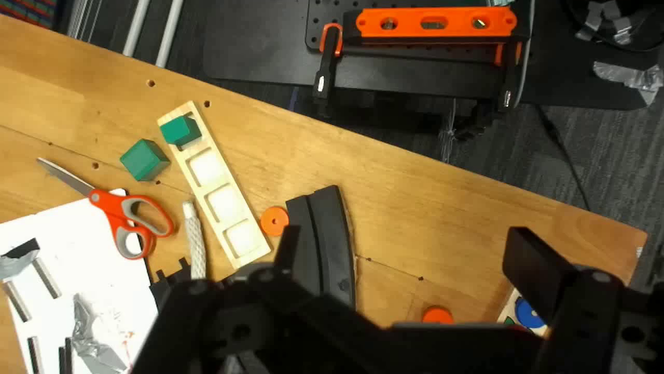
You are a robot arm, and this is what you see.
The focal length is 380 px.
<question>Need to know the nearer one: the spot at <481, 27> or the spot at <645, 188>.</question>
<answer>spot at <481, 27></answer>
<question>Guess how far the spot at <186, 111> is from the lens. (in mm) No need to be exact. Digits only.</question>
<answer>486</answer>
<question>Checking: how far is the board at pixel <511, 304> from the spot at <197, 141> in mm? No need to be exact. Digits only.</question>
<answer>436</answer>
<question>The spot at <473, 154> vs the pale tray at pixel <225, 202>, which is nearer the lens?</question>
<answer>pale tray at pixel <225, 202></answer>
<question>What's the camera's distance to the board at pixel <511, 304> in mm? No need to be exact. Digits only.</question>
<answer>455</answer>
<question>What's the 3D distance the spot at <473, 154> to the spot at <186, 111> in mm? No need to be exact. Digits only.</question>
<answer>1003</answer>
